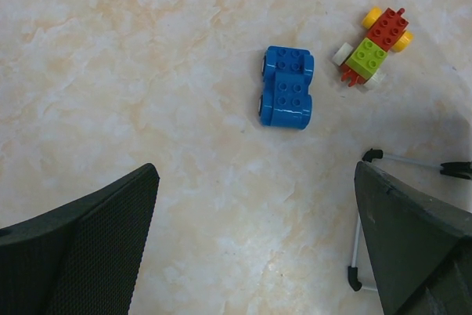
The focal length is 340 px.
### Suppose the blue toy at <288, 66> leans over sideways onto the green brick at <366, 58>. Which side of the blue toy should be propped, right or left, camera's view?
right

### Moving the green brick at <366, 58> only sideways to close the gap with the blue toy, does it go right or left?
left

